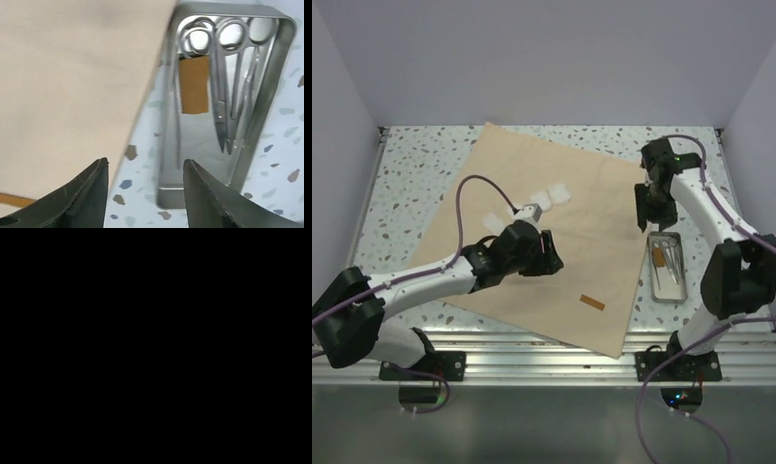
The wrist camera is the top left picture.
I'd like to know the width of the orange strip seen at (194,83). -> 2.4 cm
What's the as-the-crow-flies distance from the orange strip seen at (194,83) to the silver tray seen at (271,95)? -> 6.5 cm
